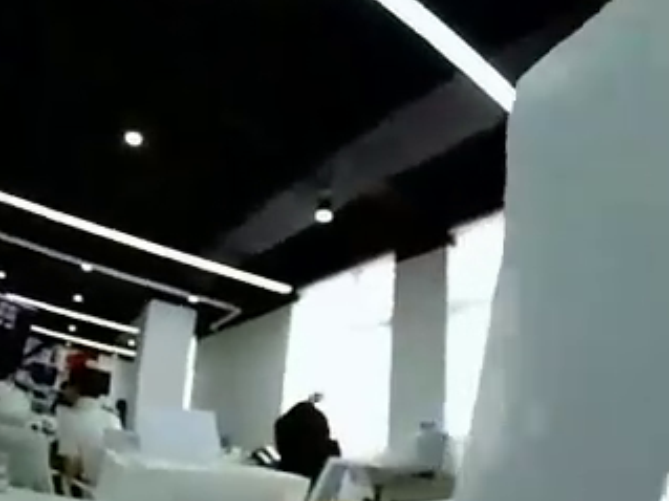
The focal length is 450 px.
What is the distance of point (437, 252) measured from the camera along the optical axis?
368.0 cm

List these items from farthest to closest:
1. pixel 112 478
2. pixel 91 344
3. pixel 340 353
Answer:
pixel 91 344, pixel 340 353, pixel 112 478

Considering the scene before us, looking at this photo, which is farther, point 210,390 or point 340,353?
point 210,390

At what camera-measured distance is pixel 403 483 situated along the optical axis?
8.800ft

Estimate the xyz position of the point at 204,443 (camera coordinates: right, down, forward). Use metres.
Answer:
(-0.359, 0.487, 1.048)

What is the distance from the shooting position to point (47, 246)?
4639 millimetres

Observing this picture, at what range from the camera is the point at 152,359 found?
212.54 inches

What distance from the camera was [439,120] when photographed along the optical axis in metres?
2.694

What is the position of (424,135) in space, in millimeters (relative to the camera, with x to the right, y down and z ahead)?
(579, -780, 2848)

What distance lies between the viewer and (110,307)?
610.5cm

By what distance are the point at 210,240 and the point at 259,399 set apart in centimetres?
209.3

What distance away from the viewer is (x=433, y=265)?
144.28 inches

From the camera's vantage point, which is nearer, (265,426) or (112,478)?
(112,478)

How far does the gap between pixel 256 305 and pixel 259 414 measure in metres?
1.486

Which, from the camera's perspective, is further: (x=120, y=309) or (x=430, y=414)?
(x=120, y=309)

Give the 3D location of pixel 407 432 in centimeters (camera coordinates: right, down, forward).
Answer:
(54.8, 142.4, 321.8)

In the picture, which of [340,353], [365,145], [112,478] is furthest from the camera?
[340,353]

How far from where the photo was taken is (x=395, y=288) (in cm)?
391.4

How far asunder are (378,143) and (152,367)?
166.55 inches

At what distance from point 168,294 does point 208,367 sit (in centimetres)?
172.4

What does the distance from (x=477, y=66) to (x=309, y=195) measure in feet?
6.864

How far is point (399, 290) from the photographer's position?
386.9 centimetres

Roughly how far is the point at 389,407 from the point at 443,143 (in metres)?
2.134
